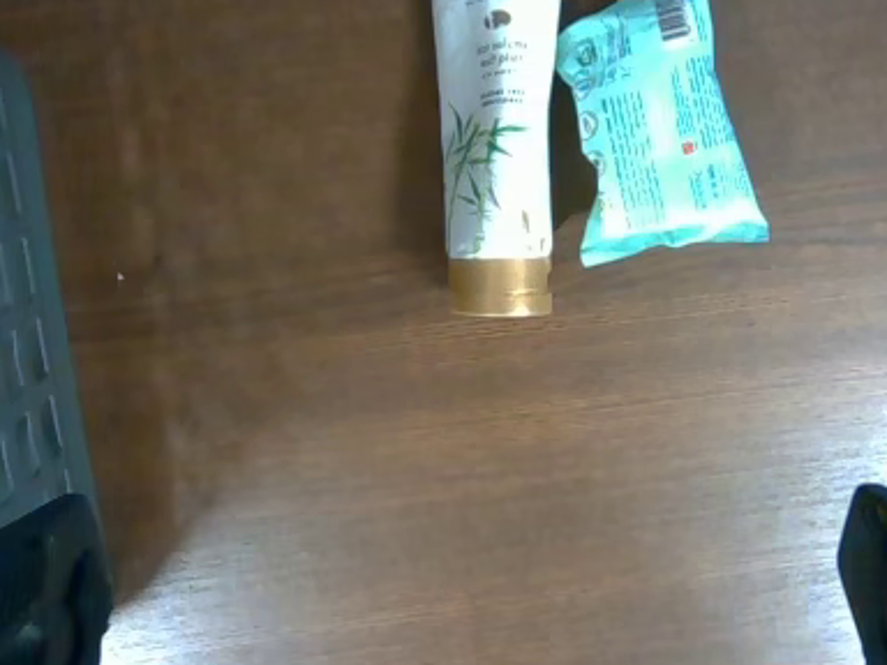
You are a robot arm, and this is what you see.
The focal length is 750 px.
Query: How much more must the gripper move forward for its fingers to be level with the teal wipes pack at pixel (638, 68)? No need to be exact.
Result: 27 cm
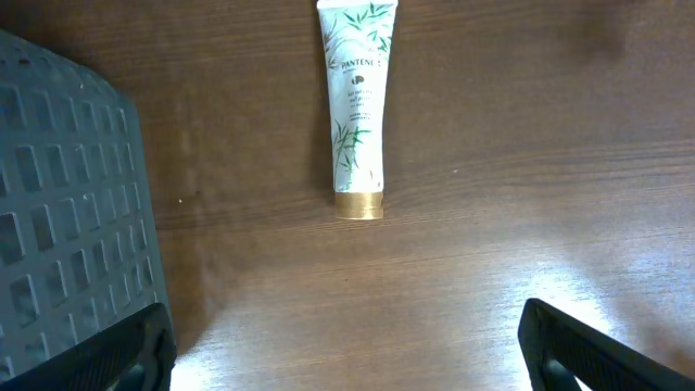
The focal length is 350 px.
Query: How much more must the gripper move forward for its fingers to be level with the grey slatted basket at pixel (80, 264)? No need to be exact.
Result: 13 cm
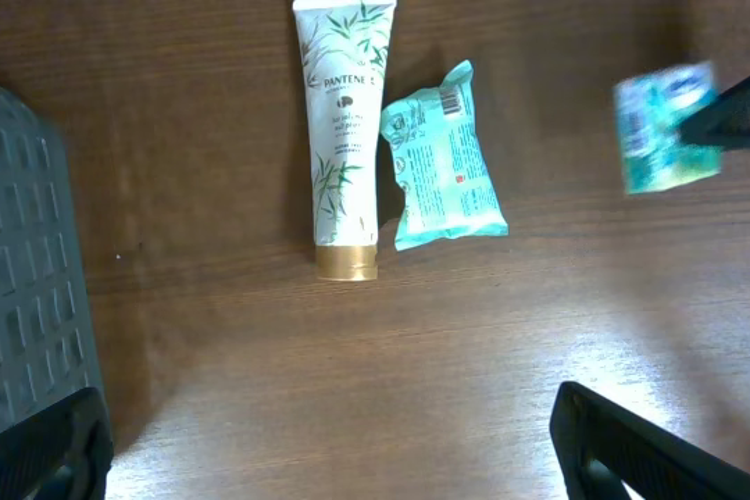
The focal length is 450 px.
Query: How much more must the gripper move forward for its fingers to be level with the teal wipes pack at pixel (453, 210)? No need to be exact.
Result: 24 cm
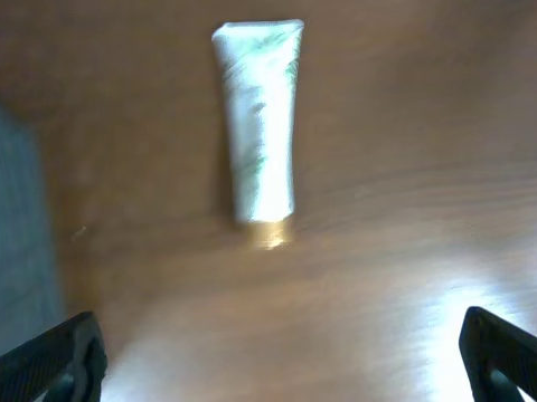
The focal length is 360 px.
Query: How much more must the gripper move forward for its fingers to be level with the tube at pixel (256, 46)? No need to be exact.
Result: 30 cm
